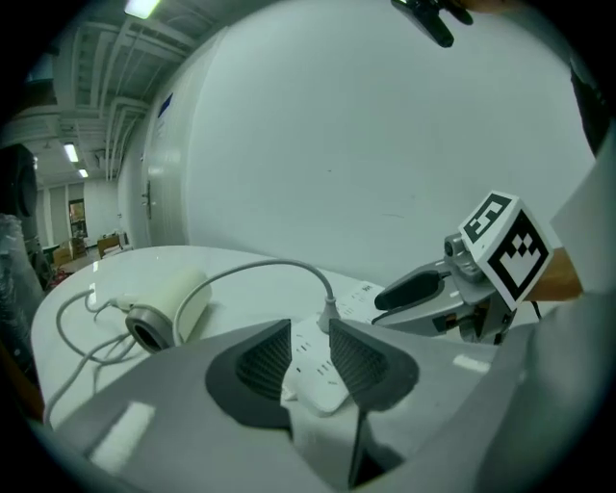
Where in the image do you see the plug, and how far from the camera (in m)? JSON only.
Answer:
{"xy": [331, 310], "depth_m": 0.144}

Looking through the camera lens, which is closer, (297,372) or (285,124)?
(297,372)

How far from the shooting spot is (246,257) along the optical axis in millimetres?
406

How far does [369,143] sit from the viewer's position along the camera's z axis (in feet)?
0.898

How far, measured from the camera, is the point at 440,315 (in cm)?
9.6

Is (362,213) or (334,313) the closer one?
(334,313)

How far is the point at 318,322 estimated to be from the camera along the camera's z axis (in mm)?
162

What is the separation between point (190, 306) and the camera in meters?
0.138

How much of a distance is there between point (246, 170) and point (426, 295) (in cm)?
52.2

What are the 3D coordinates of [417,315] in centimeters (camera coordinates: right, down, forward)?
(10.1, 6.4, 11.2)

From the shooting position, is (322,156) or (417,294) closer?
(417,294)

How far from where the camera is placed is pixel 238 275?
30.3 cm

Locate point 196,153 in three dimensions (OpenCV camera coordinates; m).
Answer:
(-0.488, -0.404, 0.467)

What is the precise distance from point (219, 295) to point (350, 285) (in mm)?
264

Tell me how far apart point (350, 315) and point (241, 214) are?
17.07 inches

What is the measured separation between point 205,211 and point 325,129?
20.91 inches

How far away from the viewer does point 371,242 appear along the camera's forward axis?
0.326 m

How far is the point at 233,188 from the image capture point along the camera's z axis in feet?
1.418
